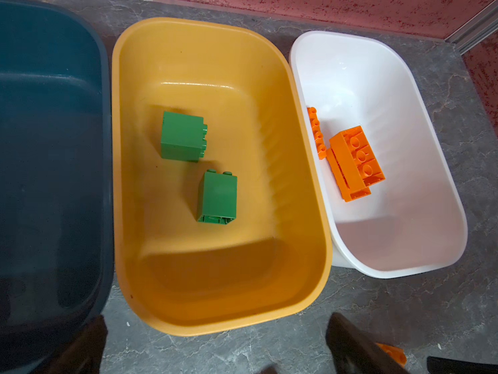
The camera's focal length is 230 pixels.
(1) Would a 17 cm forward shift leave the gripper's fingertips short of the yellow tub seen at (x=206, y=278)? Format: JSON
Solution: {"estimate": false}
(2) As the frame is displayed, does the yellow tub seen at (x=206, y=278) sit down or up from the green block seen at (x=217, y=185)? Format: JSON
Solution: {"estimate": "down"}
